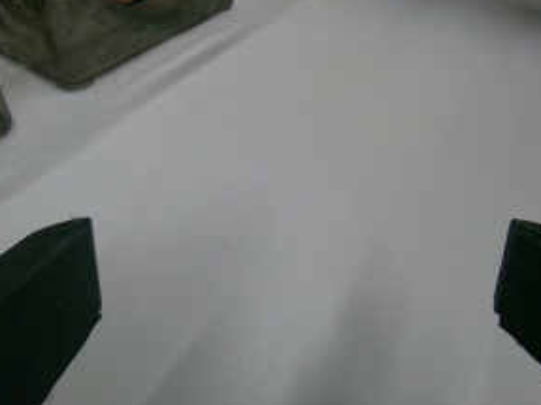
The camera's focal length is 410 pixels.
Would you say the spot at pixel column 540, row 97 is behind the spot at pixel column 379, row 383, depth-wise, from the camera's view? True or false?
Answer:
True
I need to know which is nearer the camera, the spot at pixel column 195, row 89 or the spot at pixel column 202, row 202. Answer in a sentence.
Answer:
The spot at pixel column 202, row 202 is closer.
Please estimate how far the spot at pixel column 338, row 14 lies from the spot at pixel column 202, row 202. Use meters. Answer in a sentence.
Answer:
I'd say 0.220 m.
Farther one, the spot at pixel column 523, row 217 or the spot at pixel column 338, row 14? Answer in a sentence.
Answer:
The spot at pixel column 338, row 14 lies farther out.
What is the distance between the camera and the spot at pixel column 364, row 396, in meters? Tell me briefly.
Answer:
About 0.130 m.
